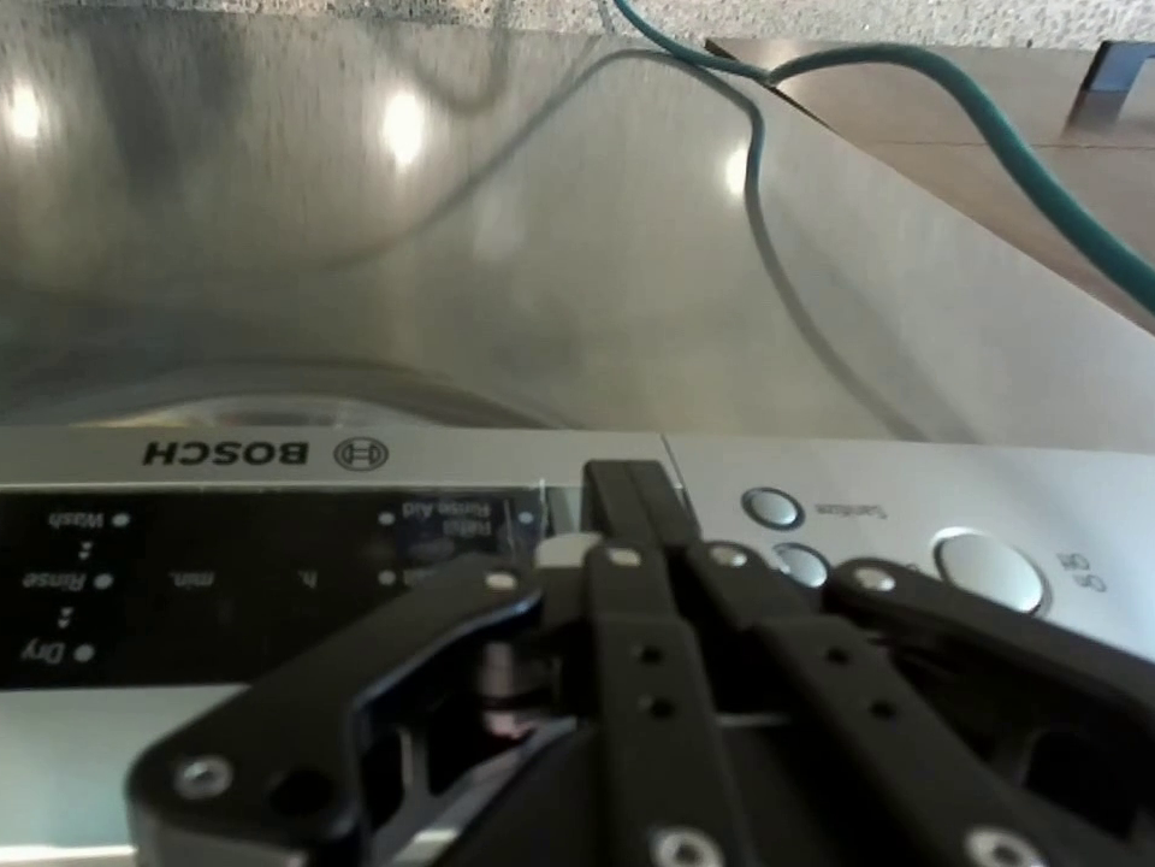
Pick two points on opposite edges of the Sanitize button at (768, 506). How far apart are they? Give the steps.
Physical size ~ 1.3 cm
Edges: (744, 494), (802, 523)
Size in the image = sqrt((802 - 744)**2 + (523 - 494)**2) = 65 px
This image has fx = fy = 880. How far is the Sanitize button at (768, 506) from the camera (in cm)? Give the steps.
Depth = focal length * physical size / size in the image = 880 * 1.3 / 65 = 17.6 cm
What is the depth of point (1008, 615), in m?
0.113
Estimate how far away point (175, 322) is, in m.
0.276
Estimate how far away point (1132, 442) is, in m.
0.252
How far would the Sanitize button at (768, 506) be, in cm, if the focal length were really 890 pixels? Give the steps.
Depth = focal length * physical size / size in the image = 890 * 1.3 / 65 = 17.8 cm
